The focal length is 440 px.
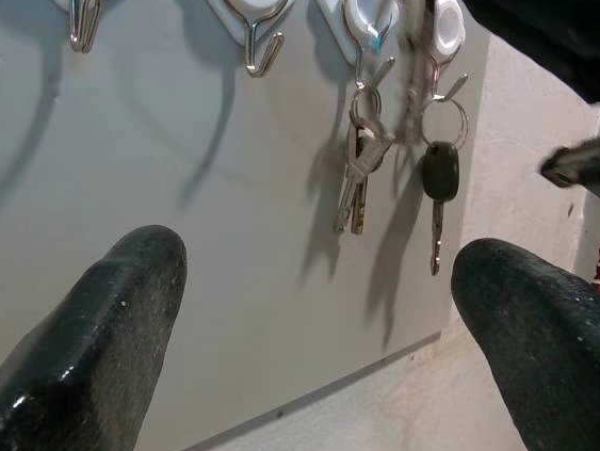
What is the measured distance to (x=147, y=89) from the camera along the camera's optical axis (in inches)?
5.86

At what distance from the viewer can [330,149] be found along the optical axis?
20.9 centimetres

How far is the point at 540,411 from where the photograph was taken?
2.87 inches

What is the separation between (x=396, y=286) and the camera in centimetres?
27.0

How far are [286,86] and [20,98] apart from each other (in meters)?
0.100

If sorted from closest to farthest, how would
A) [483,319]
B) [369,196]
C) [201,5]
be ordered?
[483,319] → [201,5] → [369,196]

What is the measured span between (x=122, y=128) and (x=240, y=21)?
6.2 cm

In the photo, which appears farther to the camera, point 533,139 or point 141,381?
point 533,139

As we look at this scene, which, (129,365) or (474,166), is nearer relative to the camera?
(129,365)

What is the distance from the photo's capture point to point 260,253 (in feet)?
0.642

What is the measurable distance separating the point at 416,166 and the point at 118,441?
22.0 cm

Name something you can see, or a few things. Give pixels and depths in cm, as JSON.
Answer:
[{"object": "black-headed key", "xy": [439, 188], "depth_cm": 24.6}]

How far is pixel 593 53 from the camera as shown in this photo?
101 millimetres

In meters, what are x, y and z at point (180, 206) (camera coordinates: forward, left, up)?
(0.166, 0.046, 0.008)

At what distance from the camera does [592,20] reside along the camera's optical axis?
9.7cm

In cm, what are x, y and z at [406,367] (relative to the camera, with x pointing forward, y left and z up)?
(30.3, -7.4, -9.8)

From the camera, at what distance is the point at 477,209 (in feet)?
1.042

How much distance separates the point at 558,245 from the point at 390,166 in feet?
0.978
